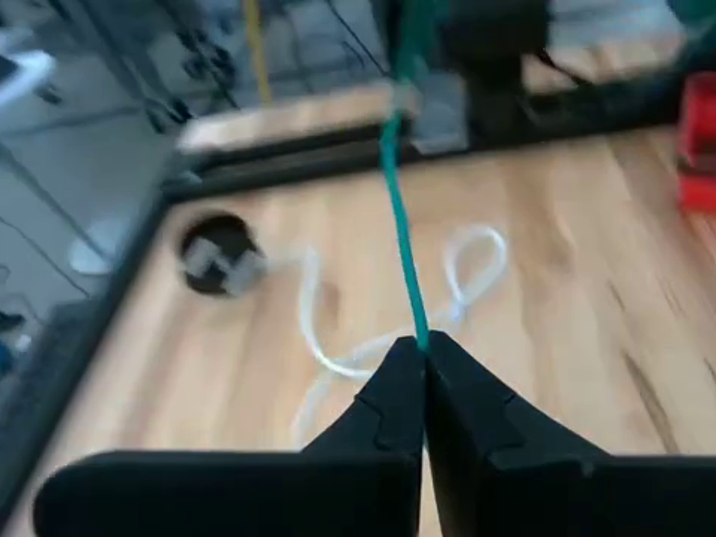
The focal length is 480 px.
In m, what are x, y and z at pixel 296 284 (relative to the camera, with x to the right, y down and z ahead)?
(-0.053, 0.014, 0.420)

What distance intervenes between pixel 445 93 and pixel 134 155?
2160mm

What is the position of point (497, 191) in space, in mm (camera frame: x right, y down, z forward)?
(125, -69, 428)

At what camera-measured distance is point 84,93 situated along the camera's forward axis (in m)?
3.05

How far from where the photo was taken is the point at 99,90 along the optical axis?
9.903 feet

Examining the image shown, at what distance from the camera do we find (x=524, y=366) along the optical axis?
31.2cm

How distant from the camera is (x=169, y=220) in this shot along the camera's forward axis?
1.759ft

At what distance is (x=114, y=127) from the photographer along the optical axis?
2604 mm

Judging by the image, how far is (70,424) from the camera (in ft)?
1.27

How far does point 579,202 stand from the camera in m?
0.40

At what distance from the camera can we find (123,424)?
1.222ft

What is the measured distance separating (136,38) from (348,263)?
2.25 m

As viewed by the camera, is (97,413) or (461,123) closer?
(97,413)

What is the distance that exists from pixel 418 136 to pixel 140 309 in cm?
31.1

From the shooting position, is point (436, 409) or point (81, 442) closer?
point (436, 409)

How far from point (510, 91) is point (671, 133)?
150 mm

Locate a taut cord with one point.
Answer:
[397,194]

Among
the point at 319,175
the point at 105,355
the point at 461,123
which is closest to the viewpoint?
the point at 105,355
